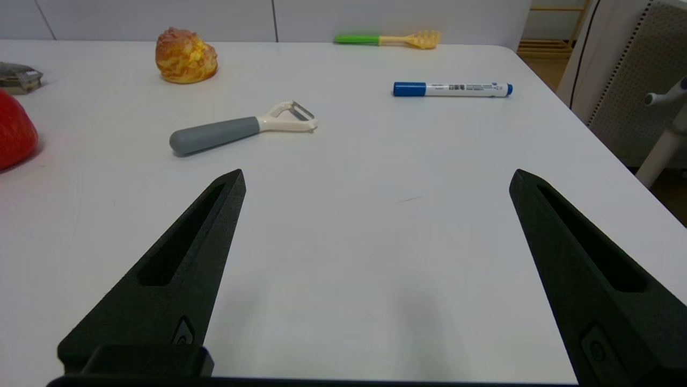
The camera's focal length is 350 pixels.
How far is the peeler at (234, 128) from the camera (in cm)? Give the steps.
Physical size: about 14.5 cm
Edges: (170, 140), (312, 114)
Apparent size = sqrt((312 - 170)^2 + (140 - 114)^2) = 144 px
Depth = focal length * physical size / apparent size = 350 * 14.5 / 144 = 35.2 cm
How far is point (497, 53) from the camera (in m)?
0.56
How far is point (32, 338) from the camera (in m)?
0.20
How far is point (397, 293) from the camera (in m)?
0.22
